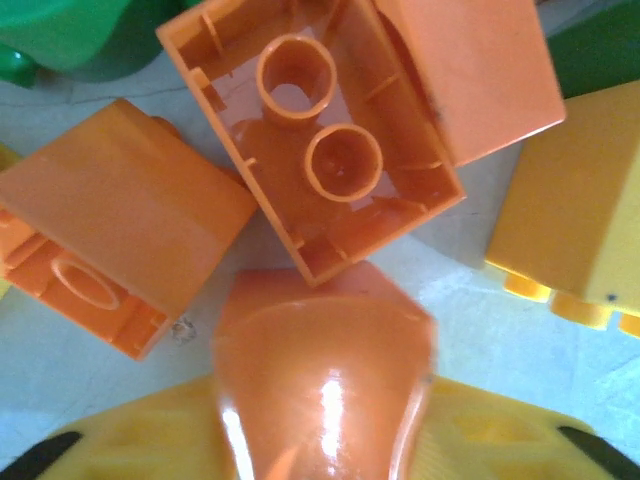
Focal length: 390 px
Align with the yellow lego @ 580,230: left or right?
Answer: I'd say right.
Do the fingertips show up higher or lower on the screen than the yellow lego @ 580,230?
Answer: In the image, the fingertips appear lower than the yellow lego @ 580,230.
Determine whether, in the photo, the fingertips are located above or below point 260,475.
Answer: In the photo, the fingertips are above point 260,475.
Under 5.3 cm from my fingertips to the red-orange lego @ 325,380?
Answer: yes
